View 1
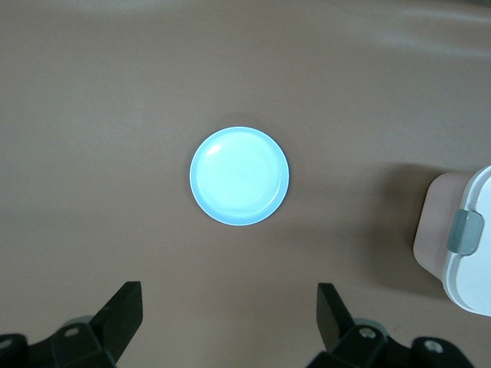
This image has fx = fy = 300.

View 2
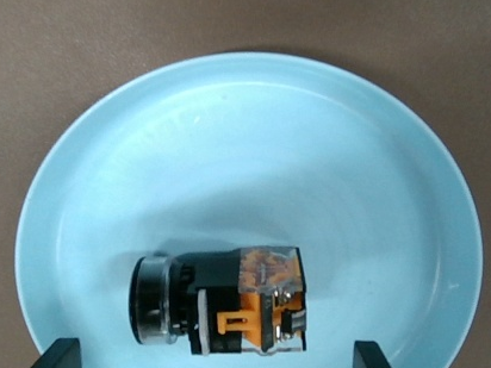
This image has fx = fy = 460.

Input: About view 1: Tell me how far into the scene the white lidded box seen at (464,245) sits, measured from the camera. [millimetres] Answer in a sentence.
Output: Its depth is about 431 mm.
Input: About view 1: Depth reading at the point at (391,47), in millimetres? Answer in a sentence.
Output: I'd say 555 mm.
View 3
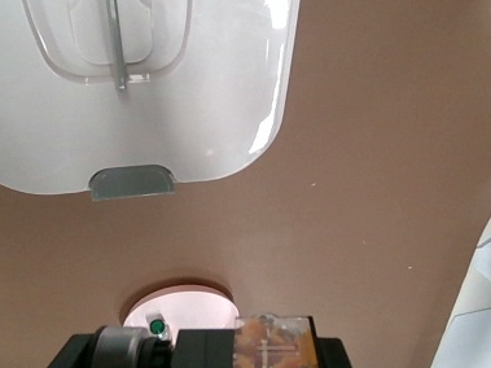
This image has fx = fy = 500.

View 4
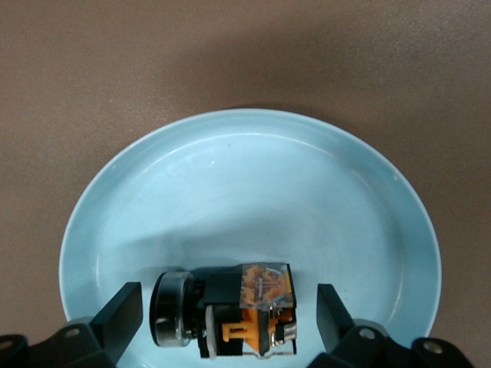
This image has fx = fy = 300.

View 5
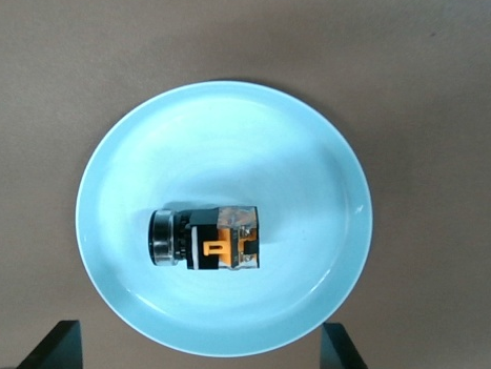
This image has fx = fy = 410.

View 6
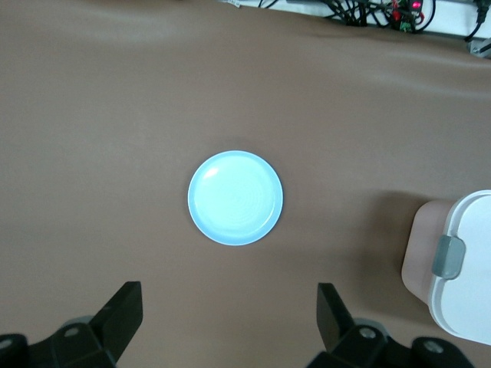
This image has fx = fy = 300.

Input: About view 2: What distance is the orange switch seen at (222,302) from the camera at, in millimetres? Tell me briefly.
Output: Looks like 168 mm.
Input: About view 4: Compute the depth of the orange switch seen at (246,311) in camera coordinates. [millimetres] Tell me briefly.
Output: Around 131 mm.
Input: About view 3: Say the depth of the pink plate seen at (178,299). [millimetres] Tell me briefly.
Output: Estimated at 751 mm.
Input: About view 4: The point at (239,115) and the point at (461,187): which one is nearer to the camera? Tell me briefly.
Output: Going with the point at (239,115).
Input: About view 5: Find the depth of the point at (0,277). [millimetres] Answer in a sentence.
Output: Its depth is about 279 mm.
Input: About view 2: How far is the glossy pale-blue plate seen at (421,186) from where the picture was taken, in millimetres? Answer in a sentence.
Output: I'd estimate 181 mm.
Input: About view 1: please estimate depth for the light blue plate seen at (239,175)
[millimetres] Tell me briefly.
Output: Roughly 571 mm.
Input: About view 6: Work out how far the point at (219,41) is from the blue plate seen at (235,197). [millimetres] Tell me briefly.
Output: approx 315 mm
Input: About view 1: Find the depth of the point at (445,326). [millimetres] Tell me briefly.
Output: Roughly 610 mm.
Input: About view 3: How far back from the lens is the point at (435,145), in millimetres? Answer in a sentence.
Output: The point at (435,145) sits about 654 mm away.
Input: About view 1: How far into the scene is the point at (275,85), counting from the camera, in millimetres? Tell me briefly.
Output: Somewhere near 560 mm.
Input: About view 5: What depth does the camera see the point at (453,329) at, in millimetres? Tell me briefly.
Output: About 305 mm.
